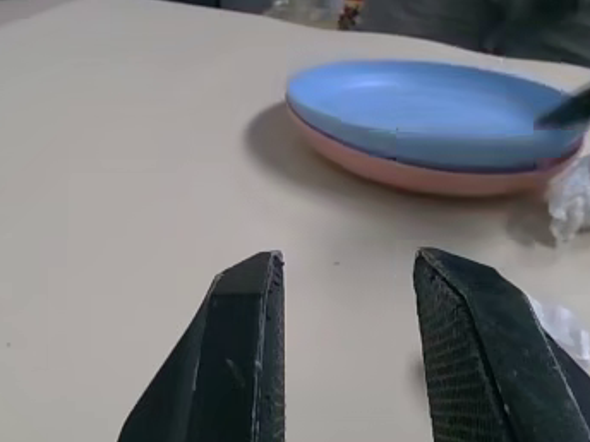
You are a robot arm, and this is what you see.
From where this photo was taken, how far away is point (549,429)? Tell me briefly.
2.5in or so.
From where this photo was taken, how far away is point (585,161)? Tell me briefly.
14.5in or so.
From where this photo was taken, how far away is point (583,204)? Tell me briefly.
14.1in or so.
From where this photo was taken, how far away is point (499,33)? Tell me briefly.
33.6in or so.
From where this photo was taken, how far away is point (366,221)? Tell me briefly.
13.8in or so.
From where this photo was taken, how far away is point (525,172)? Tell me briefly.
14.7in or so.
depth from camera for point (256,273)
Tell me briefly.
3.4in or so.
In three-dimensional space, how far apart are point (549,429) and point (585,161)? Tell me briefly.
roughly 13.3in
